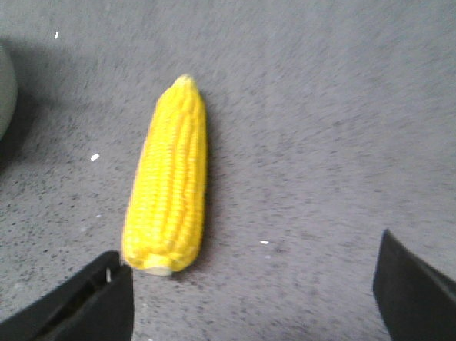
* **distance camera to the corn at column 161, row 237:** 0.229 m
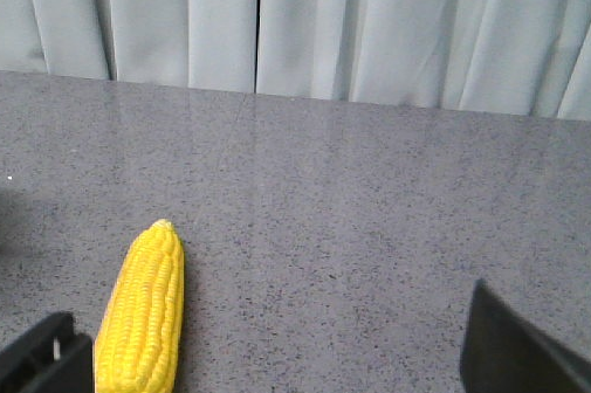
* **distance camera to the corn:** 0.338 m
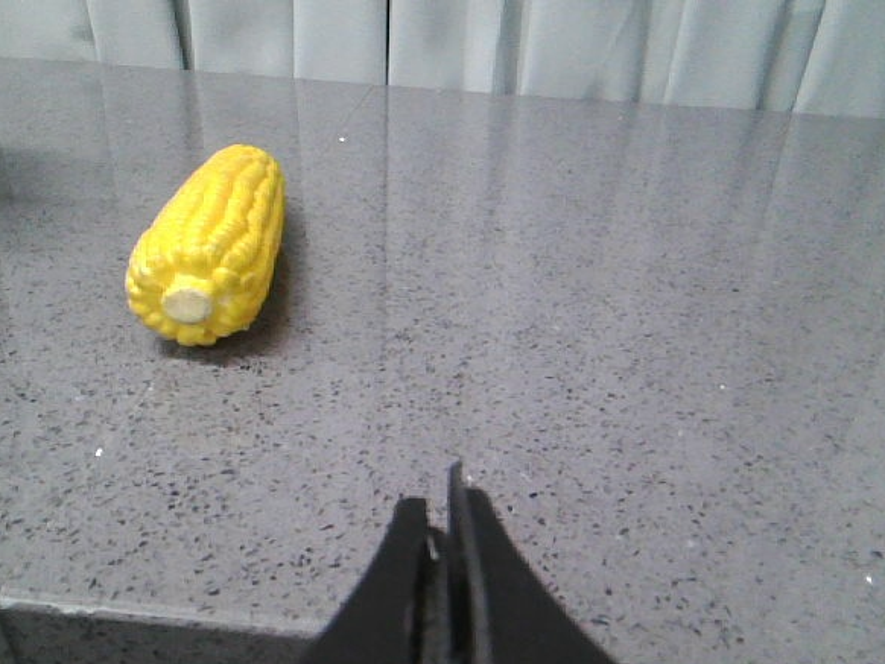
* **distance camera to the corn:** 0.266 m
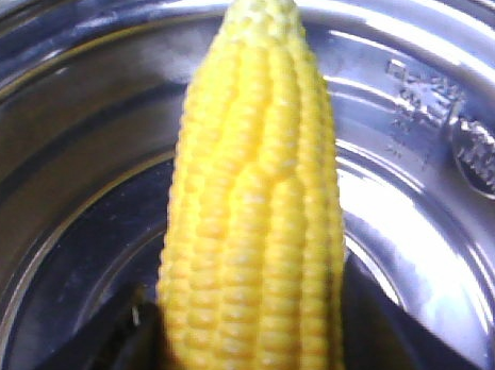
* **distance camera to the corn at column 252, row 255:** 0.105 m
